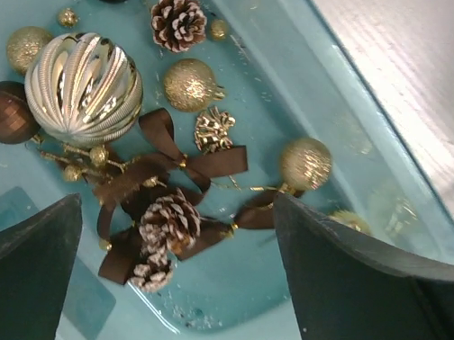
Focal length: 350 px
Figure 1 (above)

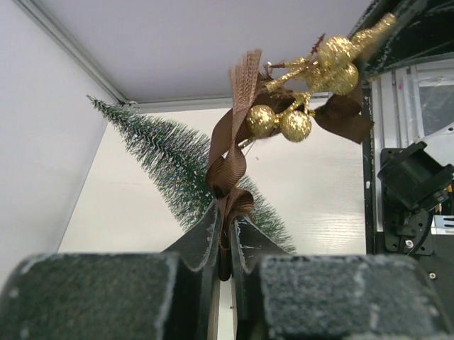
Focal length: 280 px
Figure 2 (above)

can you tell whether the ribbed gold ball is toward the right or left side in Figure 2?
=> right
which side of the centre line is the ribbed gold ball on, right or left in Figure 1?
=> left
